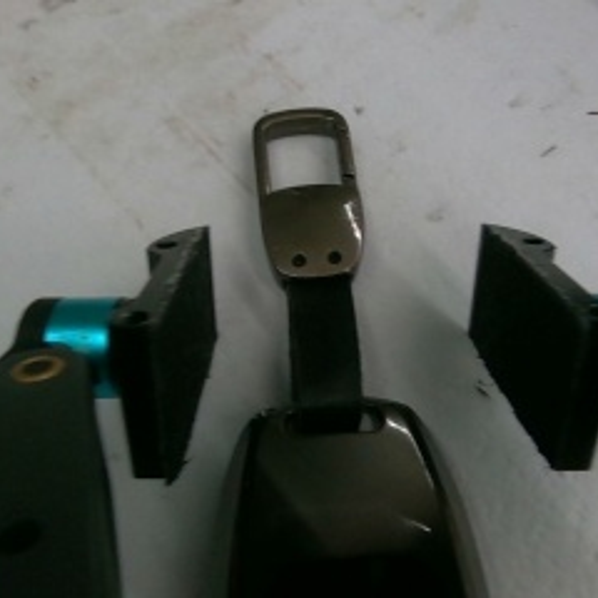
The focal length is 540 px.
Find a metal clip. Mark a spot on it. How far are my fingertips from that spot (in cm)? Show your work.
Where the fingertips would meet: at (343, 330), depth ≈ 11.2 cm
Metal clip: at (310, 213), depth ≈ 10.6 cm
Ahead = object depth - fingertip depth = 10.6 - 11.2 = -0.6 cm
Right of the fingertips ≈ -0.7 cm
Down from the fingertips ≈ -2.3 cm
Straight-line distance = √(ahead² + right² + down²) = √((-0.6)² + (-0.7)² + (-2.3)²) = 2.5 cm
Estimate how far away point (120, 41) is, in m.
0.133
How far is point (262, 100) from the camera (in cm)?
12.7
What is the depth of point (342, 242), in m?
0.104
